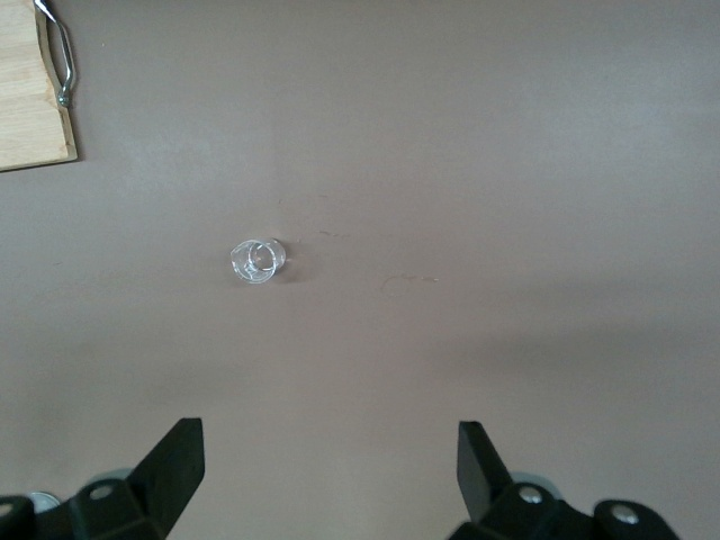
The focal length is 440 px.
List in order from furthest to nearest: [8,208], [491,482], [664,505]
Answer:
[664,505] → [8,208] → [491,482]

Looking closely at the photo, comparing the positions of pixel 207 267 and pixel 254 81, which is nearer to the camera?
pixel 254 81

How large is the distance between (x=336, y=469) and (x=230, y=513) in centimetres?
16.5

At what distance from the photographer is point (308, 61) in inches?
19.52

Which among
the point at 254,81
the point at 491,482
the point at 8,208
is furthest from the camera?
the point at 8,208

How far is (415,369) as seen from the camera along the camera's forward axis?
0.55m

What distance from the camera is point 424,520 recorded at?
0.59m

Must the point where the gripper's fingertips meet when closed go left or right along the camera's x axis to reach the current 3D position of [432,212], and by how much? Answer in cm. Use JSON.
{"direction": "right", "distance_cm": 9.4}

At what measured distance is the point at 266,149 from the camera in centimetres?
51.3

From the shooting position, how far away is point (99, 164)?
522mm

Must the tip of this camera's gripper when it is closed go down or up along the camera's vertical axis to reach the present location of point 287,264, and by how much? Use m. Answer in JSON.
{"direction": "up", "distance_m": 0.068}

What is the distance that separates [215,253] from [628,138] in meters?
0.51

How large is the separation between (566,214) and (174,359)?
1.707ft

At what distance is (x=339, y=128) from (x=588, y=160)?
0.29m

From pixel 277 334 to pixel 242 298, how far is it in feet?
0.21

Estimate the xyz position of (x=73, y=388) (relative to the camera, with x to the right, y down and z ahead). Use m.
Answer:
(-0.384, 0.155, 0.572)

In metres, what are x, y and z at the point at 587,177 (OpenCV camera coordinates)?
(0.264, -0.111, 0.508)

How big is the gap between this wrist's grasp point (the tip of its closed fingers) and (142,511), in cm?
7.5

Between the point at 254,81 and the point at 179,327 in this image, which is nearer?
the point at 254,81

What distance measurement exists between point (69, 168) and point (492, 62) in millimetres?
517

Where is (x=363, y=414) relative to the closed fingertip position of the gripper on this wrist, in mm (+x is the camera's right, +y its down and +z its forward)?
(12, 126, 402)

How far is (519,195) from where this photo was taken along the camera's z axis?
0.51 meters

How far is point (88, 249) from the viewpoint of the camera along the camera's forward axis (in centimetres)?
54.0

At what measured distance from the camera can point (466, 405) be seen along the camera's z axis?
0.56 meters

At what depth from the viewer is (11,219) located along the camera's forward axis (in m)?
0.54

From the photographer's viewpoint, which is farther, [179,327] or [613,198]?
[179,327]

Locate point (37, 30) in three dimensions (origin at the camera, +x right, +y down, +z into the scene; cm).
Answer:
(-36.4, -27.0, 48.4)
